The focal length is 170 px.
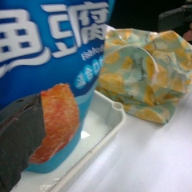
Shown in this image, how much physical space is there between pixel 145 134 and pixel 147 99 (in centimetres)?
5.4

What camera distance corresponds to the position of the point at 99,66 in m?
0.186

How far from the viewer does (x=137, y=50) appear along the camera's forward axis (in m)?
0.228

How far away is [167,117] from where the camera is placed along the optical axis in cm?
26.2

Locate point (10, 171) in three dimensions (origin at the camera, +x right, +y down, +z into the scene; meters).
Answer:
(-0.031, 0.027, 0.065)

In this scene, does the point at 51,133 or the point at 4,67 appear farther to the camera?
the point at 51,133

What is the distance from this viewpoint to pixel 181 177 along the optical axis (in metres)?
0.209

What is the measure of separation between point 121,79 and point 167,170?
136mm

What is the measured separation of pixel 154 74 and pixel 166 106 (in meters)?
0.082

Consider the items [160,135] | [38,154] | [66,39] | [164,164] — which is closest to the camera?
[66,39]

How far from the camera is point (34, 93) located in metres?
0.128

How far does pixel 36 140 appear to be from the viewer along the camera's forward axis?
0.079 m

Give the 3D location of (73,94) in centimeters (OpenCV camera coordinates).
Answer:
(-2.0, -0.1, 15.7)

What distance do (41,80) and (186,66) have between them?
35.4cm

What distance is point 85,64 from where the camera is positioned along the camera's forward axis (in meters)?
0.161

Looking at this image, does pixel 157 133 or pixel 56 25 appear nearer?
pixel 56 25

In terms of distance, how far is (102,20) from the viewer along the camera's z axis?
16.0 cm

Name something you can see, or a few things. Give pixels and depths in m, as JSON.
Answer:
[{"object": "blue snack bag", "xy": [37, 51], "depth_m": 0.121}, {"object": "white tray", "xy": [110, 116], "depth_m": 0.246}]
